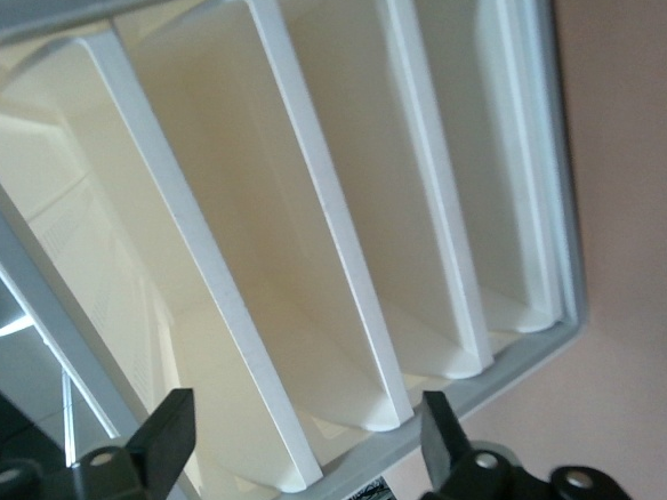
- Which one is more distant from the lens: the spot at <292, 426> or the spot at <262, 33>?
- The spot at <292, 426>
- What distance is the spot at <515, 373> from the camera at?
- About 29.4 cm
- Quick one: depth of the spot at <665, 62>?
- About 20.4 cm
